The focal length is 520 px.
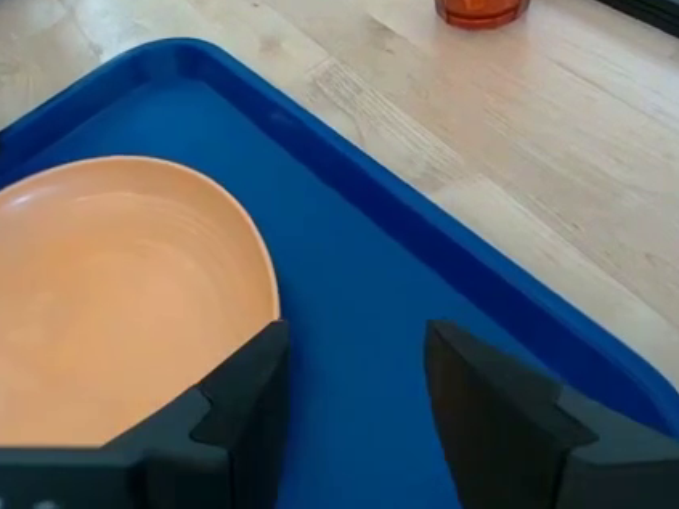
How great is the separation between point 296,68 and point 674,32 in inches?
9.40

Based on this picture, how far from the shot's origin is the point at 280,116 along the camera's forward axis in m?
0.322

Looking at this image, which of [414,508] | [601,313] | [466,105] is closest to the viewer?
[414,508]

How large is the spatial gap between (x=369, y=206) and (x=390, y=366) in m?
0.089

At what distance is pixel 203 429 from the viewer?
60mm

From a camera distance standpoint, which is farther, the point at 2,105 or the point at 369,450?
the point at 2,105

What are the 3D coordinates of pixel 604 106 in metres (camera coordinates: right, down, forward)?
(0.152, -0.085, 0.307)

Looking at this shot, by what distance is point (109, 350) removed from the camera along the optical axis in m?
0.261

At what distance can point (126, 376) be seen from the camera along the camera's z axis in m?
0.253

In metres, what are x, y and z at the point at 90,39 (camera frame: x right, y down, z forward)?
(-0.218, -0.189, 0.435)

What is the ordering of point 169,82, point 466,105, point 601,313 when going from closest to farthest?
point 601,313 → point 466,105 → point 169,82

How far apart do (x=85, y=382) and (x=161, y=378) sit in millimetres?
42

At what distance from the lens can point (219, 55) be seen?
35.7 cm

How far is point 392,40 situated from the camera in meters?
0.368

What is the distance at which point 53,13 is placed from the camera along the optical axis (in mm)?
469

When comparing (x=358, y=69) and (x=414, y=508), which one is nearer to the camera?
(x=414, y=508)

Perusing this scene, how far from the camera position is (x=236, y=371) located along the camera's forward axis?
0.255 feet

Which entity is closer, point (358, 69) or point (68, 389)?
point (68, 389)

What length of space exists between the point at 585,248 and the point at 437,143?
0.102 m

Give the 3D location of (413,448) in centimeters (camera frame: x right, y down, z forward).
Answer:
(3.1, 8.4, 22.5)

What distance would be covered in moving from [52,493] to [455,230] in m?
0.237

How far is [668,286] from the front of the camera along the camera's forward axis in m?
0.246

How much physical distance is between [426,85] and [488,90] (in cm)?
3.9
